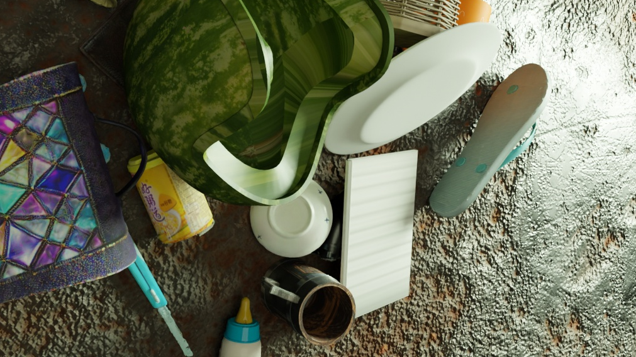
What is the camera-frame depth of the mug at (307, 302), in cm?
69.9
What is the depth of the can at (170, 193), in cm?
65.8
